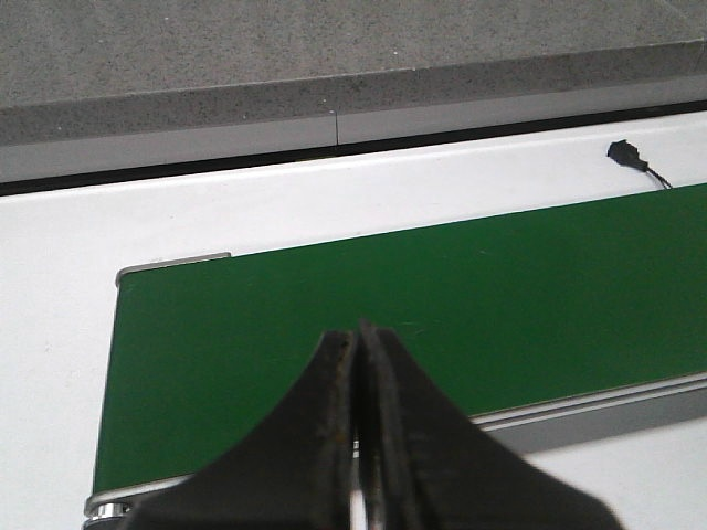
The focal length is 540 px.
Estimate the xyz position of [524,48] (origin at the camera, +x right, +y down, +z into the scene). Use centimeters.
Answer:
(16.6, -18.8, 53.4)

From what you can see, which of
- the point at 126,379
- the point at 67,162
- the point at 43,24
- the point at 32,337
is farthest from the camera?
the point at 43,24

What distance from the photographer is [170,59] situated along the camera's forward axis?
52.9 centimetres

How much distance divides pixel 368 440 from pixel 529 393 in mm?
236

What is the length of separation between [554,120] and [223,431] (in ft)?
1.610

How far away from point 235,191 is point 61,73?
0.192 m

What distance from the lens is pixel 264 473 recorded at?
2.51 inches

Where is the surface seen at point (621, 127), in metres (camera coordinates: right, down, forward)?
(0.294, -0.125, 0.602)

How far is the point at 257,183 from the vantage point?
0.549m

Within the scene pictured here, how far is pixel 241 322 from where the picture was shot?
35.1cm

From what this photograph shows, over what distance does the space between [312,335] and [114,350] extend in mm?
123

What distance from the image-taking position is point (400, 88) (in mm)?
529

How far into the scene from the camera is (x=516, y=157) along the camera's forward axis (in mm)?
572

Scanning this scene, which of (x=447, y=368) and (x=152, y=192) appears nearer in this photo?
(x=447, y=368)

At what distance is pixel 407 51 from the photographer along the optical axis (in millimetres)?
535

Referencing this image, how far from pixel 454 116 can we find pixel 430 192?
0.326ft

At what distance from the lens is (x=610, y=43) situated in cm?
53.7

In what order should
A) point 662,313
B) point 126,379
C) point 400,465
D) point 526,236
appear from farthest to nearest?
1. point 526,236
2. point 662,313
3. point 126,379
4. point 400,465

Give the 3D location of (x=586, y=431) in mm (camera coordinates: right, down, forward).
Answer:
(149, 123, 353)

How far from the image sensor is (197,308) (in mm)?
359

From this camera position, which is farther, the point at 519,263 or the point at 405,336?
the point at 519,263

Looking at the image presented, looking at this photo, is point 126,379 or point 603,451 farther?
point 603,451

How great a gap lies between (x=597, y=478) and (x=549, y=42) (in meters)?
0.399
